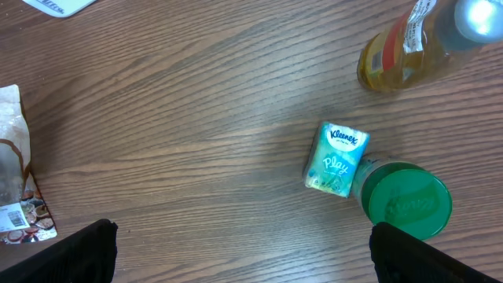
- How far does the hand have to reach forward to get level with the barcode located at (16, 217)? A rough figure will do.
- About 20 cm, forward only.
- Would you say the packet located at (339, 144) is less than 27 cm from the gripper's fingertips? Answer yes or no.
- yes
- how far from the green-lidded jar are the gripper tips right now
A rough figure will do.
- 18 cm, roughly.
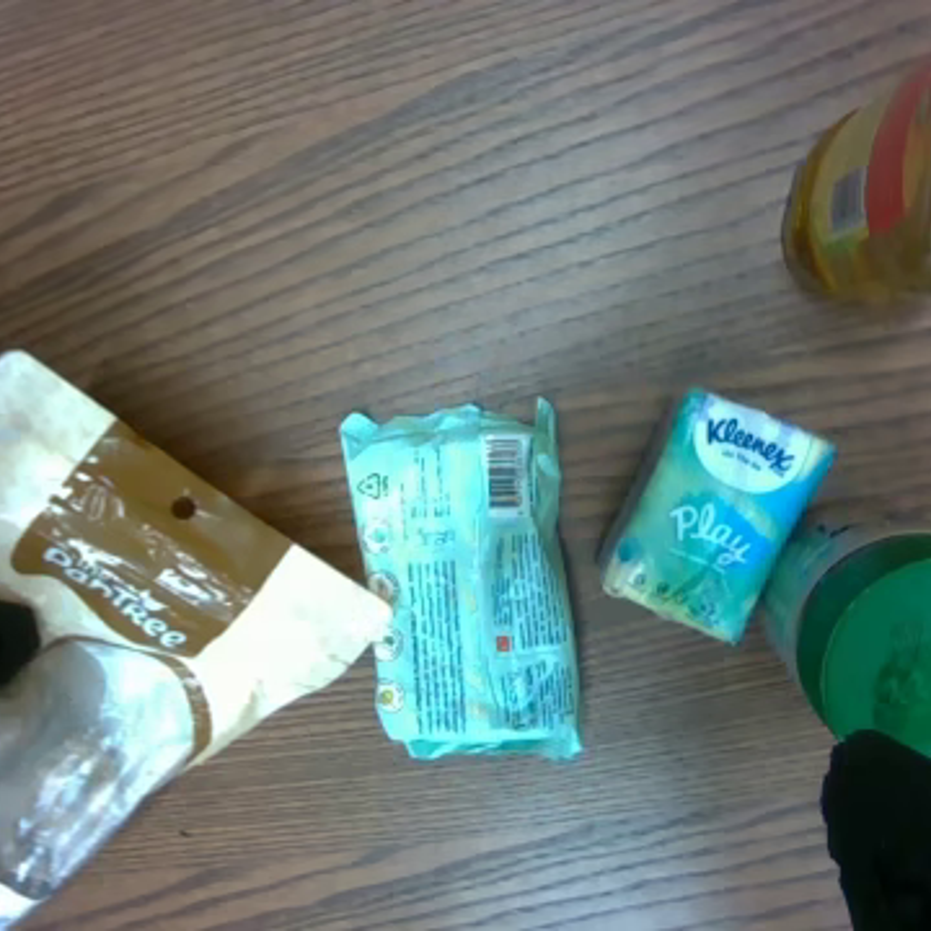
- How far does the hand have to reach forward to get level with the snack bag located at (203, 621)? A rough figure will do.
- About 17 cm, forward only.
- Would you say the teal packet located at (453, 469) is less than 48 cm from the gripper's fingertips? Answer yes or no.
- yes
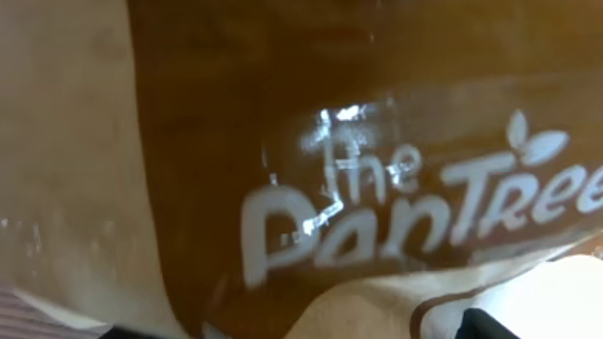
- Would you say the packet is less than 2 cm from the gripper's fingertips? Answer yes or no.
- no
